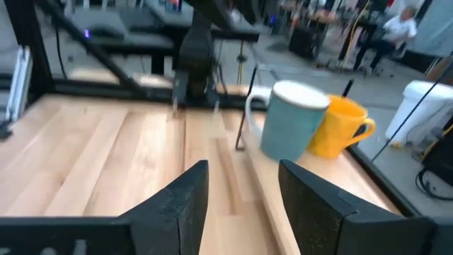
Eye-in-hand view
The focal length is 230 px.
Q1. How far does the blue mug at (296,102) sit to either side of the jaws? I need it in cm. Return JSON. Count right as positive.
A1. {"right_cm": 9.6}

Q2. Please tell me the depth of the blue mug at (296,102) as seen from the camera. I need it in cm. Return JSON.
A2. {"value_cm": 34.1}

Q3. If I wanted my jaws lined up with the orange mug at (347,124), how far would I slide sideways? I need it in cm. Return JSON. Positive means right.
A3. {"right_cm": 19.6}

